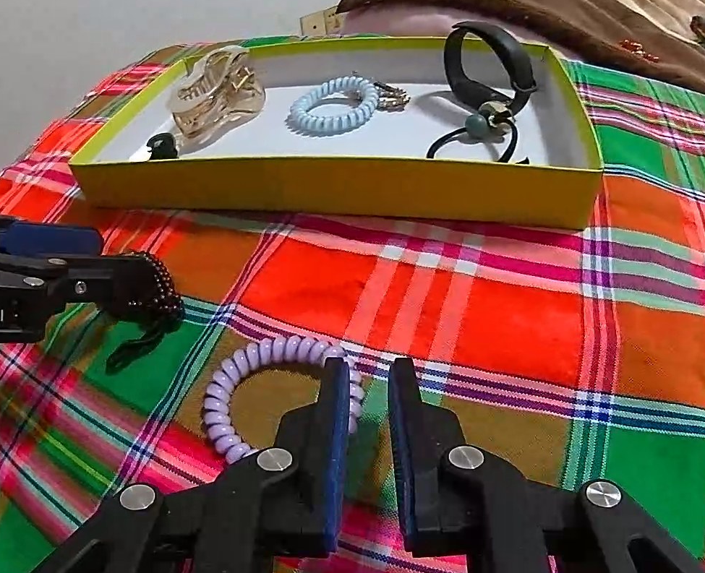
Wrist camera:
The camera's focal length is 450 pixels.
Please verify whether the lens is less than 50 cm from the point at 104,134. True or false?
=> true
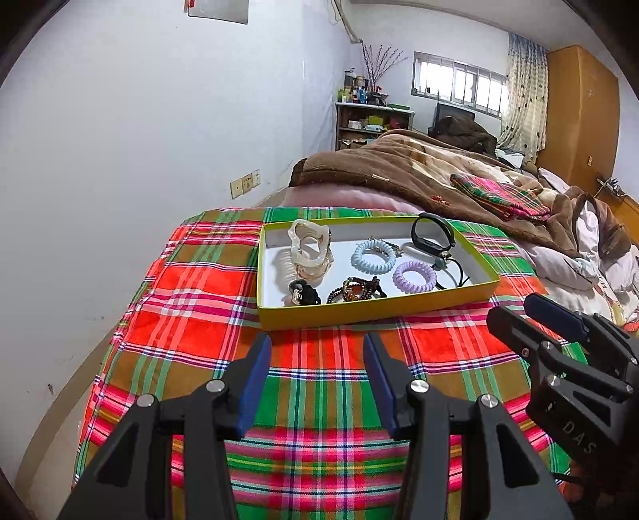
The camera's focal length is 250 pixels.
Please verify whether the lens is less than 24 cm from the point at 318,444. True or false?
=> true
